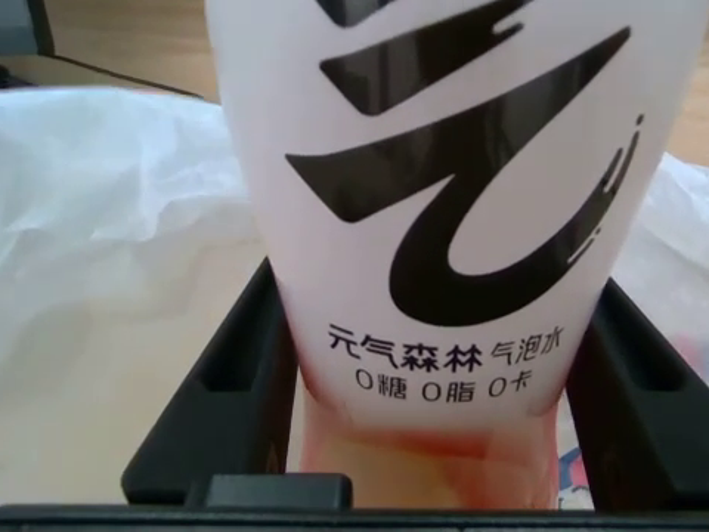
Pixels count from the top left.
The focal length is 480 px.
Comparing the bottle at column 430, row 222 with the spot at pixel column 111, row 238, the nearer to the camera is the bottle at column 430, row 222.
